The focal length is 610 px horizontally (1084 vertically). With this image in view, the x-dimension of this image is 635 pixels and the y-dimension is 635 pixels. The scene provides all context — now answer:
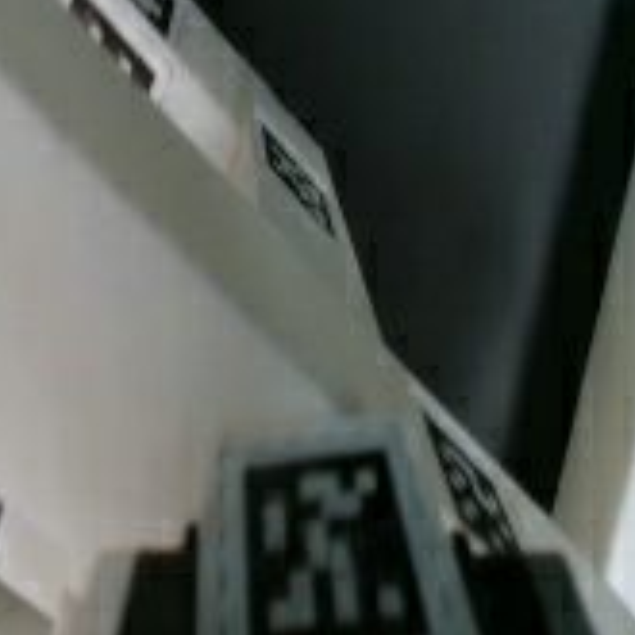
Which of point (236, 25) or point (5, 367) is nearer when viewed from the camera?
point (5, 367)

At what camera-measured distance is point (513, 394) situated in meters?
0.21

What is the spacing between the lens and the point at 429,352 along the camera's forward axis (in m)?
0.20

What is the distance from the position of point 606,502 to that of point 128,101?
0.544 ft

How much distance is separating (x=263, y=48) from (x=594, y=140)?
0.339ft

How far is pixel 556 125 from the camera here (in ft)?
0.62

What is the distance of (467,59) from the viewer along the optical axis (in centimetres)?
18.1

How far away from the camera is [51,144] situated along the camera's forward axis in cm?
7.5

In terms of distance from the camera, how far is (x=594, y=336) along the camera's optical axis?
20.6cm

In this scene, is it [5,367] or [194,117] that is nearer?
[5,367]

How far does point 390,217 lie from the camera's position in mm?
189

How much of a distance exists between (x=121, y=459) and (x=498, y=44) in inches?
5.40

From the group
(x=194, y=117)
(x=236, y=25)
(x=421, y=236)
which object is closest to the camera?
(x=194, y=117)

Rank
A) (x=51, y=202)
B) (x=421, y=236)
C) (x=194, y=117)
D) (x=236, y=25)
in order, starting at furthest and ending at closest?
(x=421, y=236) > (x=236, y=25) > (x=194, y=117) > (x=51, y=202)

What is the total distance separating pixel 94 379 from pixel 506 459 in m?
0.16

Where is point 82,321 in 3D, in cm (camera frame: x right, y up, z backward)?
(-3.2, 0.0, -8.1)

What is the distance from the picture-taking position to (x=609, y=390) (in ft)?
0.65

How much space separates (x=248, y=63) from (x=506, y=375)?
0.10m

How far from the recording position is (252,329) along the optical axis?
8.5 cm

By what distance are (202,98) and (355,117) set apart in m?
0.06

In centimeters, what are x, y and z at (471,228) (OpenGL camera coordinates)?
(4.8, 1.6, -19.3)

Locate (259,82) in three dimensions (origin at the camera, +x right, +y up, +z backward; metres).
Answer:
(-0.015, 0.035, -0.160)

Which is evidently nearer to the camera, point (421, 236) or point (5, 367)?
point (5, 367)
